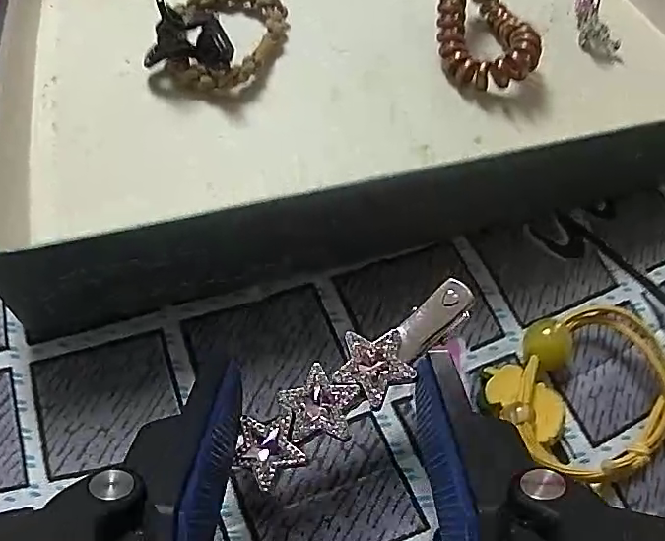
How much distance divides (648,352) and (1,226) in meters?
0.18

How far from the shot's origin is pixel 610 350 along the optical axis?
0.16 m

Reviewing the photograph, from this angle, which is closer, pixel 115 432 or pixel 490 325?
pixel 115 432

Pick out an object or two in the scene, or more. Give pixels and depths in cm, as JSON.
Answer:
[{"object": "star hair clip", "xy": [323, 397], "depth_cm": 12.9}]

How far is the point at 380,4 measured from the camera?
9.36 inches

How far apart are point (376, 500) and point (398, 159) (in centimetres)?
10.5

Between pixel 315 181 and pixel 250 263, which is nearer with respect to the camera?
pixel 250 263

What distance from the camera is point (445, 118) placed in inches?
7.92

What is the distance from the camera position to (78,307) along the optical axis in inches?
5.77

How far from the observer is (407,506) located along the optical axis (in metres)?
0.14

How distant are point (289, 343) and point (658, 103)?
181mm

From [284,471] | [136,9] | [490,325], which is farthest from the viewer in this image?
[136,9]

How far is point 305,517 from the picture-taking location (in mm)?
132

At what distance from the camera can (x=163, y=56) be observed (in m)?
0.20

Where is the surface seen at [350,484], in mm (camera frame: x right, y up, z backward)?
(4, -51, -138)

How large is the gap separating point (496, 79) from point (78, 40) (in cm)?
16.5

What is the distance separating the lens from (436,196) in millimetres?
154

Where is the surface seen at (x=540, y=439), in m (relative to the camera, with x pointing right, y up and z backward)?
(0.051, -0.042, -0.140)
